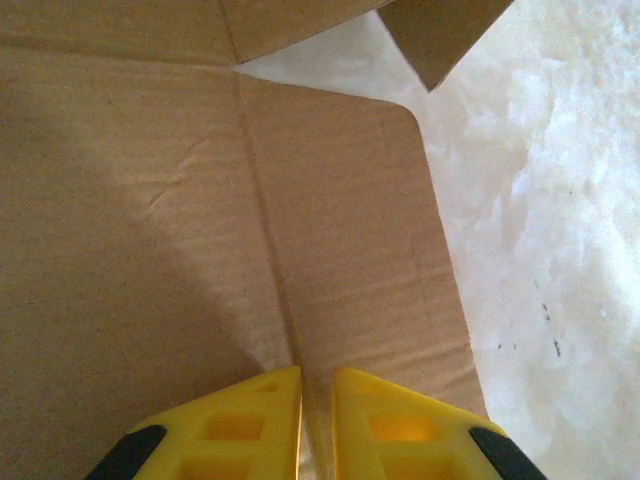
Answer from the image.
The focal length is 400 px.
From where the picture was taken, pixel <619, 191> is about 201 mm away.
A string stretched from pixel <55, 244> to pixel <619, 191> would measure 245 mm.
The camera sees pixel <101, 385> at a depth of 80 mm.
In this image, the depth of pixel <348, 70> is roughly 129 mm.
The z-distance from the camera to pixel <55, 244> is 81 mm.
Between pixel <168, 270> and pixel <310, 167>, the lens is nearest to pixel <168, 270>.
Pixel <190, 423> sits 66 mm from the camera.
